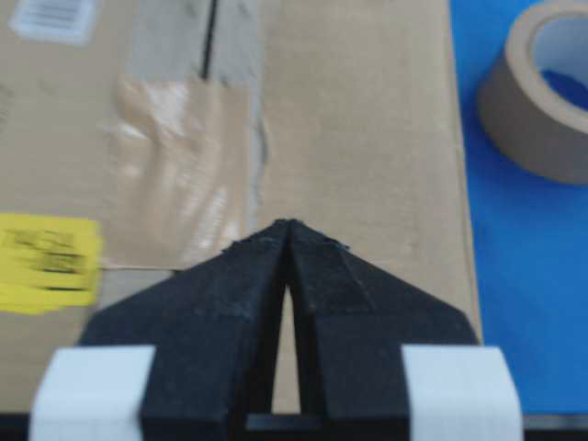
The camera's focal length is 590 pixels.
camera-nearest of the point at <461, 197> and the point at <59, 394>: The point at <59, 394>.
